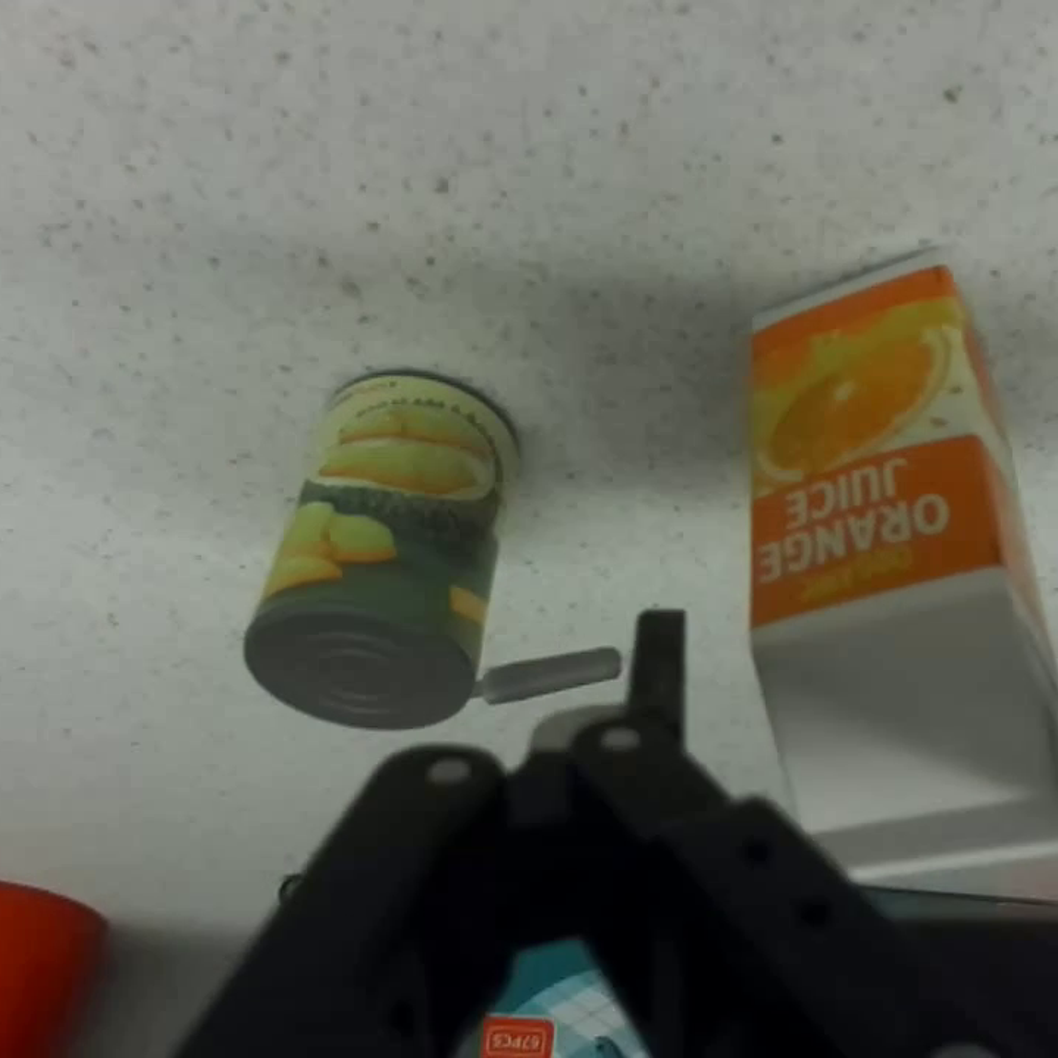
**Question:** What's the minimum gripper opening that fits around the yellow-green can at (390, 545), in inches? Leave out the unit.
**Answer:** 1.5

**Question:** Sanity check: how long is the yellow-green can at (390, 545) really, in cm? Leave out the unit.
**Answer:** 7.3

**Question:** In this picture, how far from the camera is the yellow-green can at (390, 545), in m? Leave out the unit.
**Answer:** 0.197

